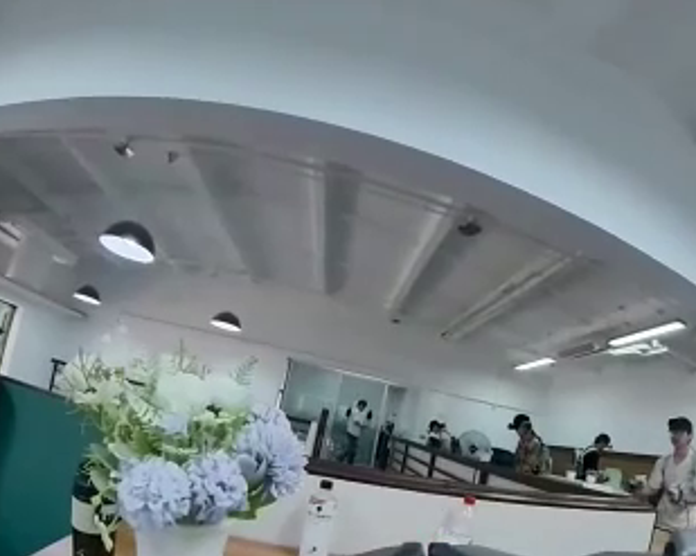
The distance between the lens and pixel [251, 415] is 0.8 feet.
Between pixel [140, 552] and pixel [577, 199], the lens is nearest to pixel [140, 552].
From the lens, pixel [456, 79] is about 4.9 feet away.
Looking at pixel [627, 291] and pixel [584, 212], the camera sits closer to pixel [584, 212].
Pixel [474, 253] sits 14.0 feet from the camera.
The real-world distance between pixel [140, 552] and pixel [251, 415] is approximately 0.4 feet.
